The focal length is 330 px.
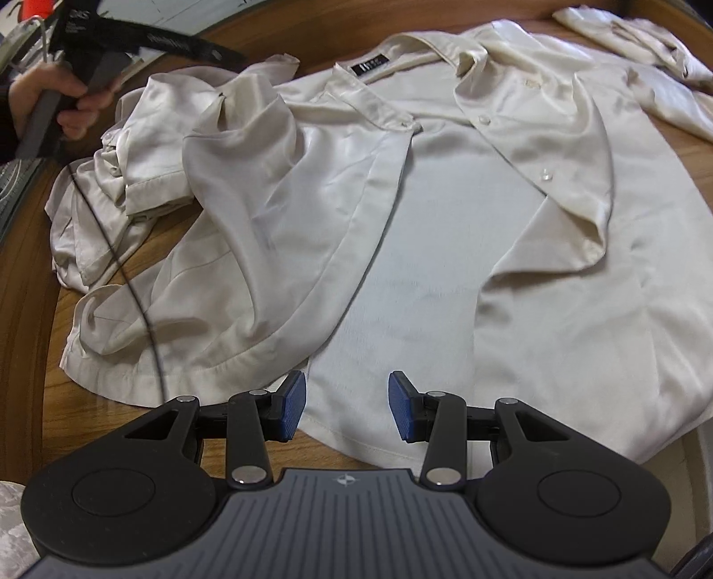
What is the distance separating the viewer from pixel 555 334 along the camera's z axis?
176 mm

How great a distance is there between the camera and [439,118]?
28.7 centimetres

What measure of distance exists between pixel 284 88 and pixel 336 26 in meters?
0.164

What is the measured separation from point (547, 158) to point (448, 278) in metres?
0.149

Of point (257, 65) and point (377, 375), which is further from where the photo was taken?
point (257, 65)

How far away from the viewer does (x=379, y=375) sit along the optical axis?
0.654ft

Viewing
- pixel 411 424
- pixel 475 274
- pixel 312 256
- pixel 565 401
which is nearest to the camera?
pixel 411 424

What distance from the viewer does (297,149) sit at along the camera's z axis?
1.001ft

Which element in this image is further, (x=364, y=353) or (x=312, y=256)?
(x=312, y=256)

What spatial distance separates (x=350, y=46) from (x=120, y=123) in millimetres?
381

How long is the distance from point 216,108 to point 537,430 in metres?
0.395

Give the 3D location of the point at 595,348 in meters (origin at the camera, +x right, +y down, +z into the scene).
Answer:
(0.157, 0.032, 0.164)

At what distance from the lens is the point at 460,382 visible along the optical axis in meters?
0.182

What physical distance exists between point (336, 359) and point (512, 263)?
0.132 meters

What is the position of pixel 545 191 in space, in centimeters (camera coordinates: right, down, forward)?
(15.7, -8.5, 21.8)

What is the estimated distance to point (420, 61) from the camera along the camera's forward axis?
344mm

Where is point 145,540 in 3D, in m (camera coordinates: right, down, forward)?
(-0.031, 0.038, 0.034)

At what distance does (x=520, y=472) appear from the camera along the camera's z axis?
0.172ft

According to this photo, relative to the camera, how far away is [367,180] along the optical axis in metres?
0.268

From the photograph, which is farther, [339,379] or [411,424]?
[339,379]

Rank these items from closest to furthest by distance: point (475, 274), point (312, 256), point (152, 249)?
point (475, 274) < point (312, 256) < point (152, 249)

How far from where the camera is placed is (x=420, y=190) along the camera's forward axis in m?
0.252

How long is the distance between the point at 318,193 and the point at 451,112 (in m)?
0.162
